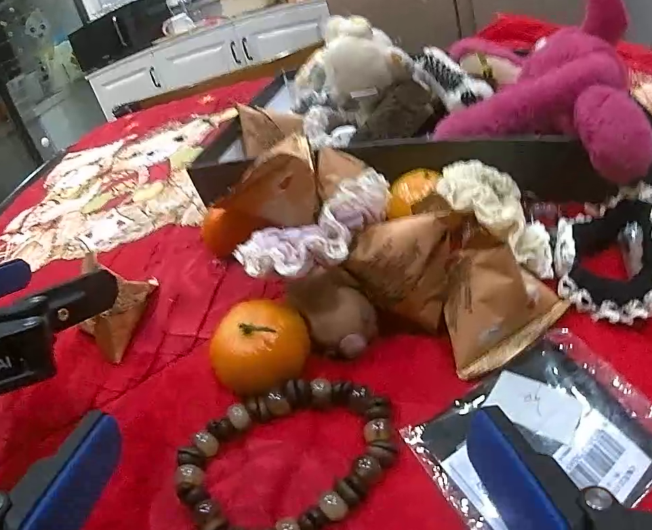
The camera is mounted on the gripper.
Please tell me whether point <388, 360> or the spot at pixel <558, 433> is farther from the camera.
point <388, 360>

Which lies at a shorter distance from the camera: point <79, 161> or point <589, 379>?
point <589, 379>

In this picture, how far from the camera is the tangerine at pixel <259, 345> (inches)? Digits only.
6.0

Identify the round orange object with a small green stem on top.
It is an orange citrus fruit, such as a tangerine.

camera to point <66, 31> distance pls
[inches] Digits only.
69.2

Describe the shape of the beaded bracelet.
The beaded bracelet forms a round loop.

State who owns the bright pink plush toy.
I can't tell from the photo who owns the pink plush toy.

